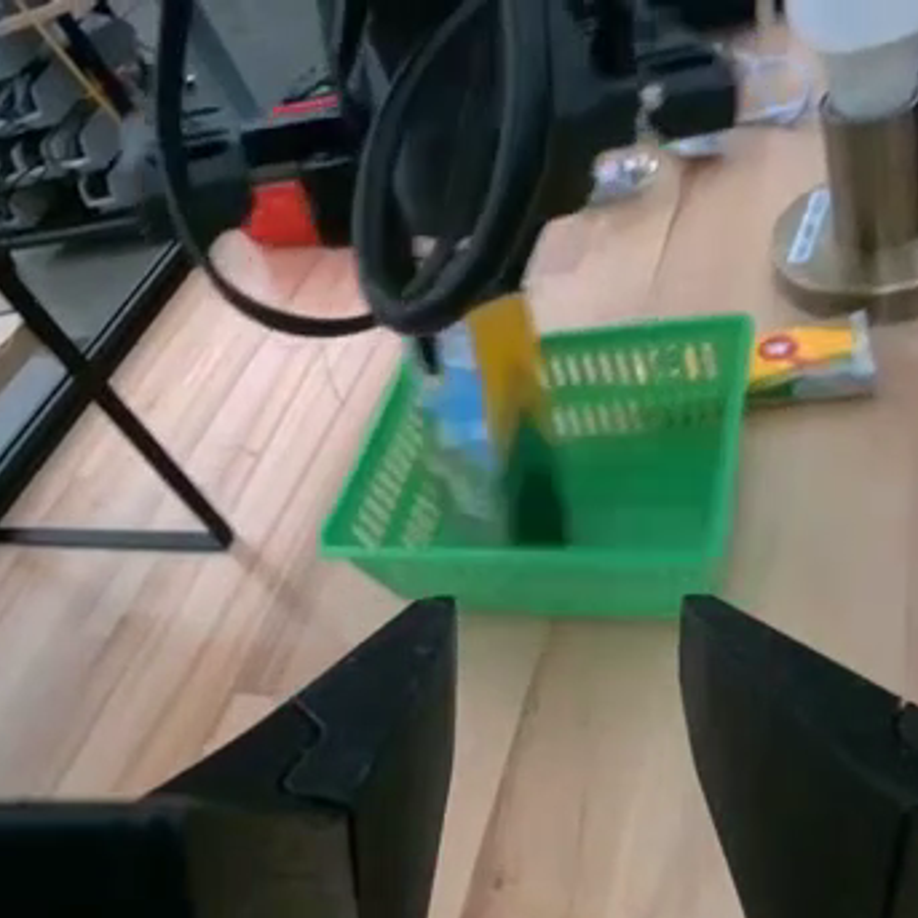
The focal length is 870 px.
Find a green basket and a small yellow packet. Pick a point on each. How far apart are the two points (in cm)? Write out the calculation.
Green basket: at (643, 378), depth ≈ 35.2 cm
Small yellow packet: at (812, 362), depth ≈ 35.0 cm
Gap in the image plane ≈ 6.8 cm
Depth gap = 35.2 − 35.0 = 0.2 cm
Straight-line distance = √(gap in the image plane² + depth gap²) = √(6.8² + 0.2²) = 6.8 cm
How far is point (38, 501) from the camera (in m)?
0.541
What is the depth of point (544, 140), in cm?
19.2
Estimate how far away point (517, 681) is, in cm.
32.3
